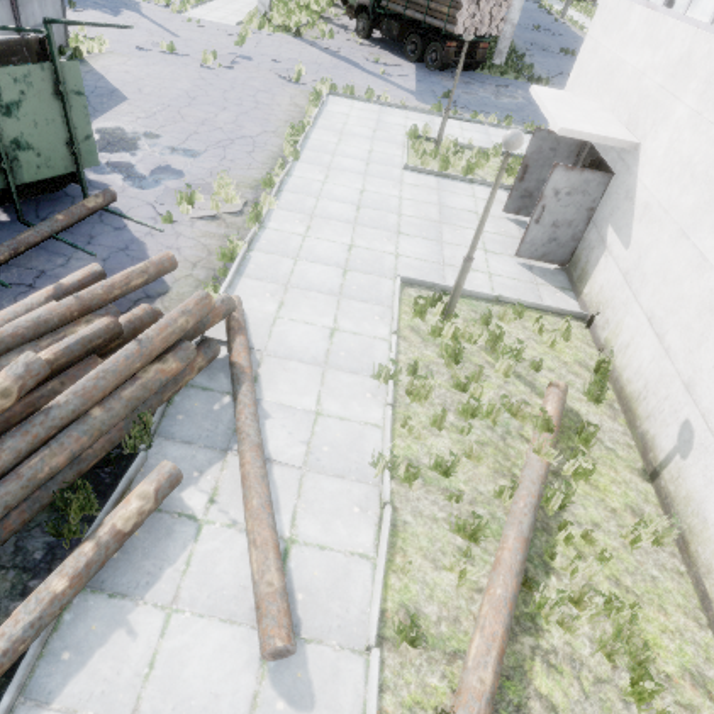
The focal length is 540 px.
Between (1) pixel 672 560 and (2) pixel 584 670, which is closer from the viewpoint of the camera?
(2) pixel 584 670

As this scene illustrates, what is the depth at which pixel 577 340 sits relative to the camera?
10.5 m

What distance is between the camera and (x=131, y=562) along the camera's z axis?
18.5ft

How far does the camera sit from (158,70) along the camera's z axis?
60.9 feet

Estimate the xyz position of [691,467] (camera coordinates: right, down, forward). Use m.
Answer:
(4.21, 1.38, 7.34)

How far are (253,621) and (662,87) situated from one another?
10.7 meters

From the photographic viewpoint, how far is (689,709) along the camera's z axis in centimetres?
583

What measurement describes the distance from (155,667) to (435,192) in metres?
12.6

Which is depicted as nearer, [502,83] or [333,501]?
[333,501]

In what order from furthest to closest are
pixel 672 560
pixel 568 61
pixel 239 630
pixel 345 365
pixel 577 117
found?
pixel 568 61, pixel 577 117, pixel 345 365, pixel 672 560, pixel 239 630

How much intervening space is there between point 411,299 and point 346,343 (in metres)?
2.02

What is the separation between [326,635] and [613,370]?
6.70 meters

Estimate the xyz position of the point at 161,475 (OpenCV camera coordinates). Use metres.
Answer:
(-2.19, 1.31, 5.97)

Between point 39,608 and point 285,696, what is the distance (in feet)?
7.75

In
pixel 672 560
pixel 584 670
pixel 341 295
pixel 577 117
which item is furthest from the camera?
pixel 577 117

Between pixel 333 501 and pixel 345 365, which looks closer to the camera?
pixel 333 501

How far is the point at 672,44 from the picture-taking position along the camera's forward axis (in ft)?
32.0

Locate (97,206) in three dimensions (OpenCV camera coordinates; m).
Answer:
(-5.19, -3.02, 10.31)

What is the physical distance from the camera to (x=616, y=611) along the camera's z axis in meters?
6.22

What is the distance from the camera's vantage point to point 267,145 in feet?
49.3

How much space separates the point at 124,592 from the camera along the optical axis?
5.41 meters

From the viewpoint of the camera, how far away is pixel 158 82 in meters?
17.6

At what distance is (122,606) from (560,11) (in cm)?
6581
